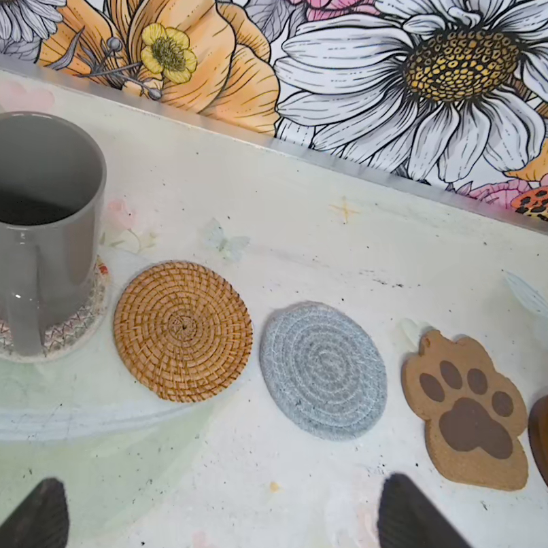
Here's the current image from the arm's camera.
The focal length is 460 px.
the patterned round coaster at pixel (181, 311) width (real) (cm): 10.4
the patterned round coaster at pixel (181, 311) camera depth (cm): 36.2
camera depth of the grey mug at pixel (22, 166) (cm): 28.4
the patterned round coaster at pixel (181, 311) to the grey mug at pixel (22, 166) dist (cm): 15.2
